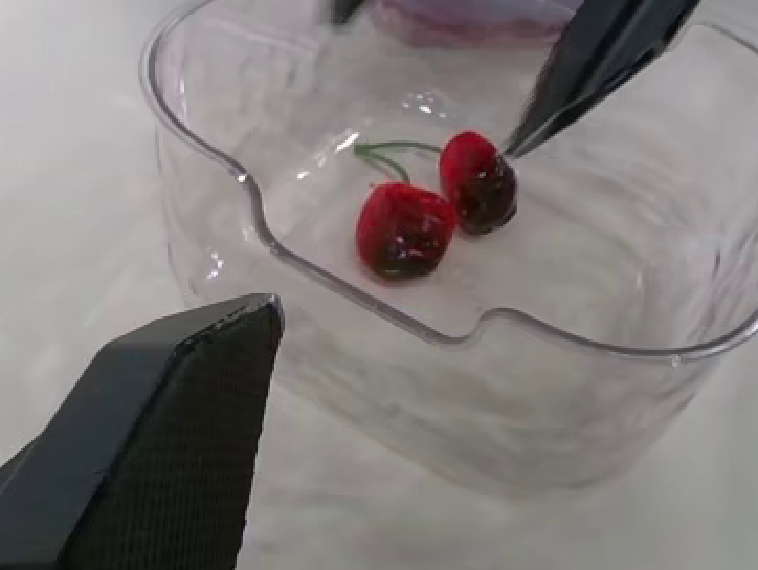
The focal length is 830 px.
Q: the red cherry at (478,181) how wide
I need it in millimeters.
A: Around 23 mm.
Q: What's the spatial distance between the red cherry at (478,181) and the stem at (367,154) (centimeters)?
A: Around 4.8 cm.
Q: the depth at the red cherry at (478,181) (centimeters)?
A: Around 27.3 cm.
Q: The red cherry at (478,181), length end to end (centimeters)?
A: Around 3.3 cm.
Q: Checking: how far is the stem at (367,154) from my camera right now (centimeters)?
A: Around 29.6 cm.
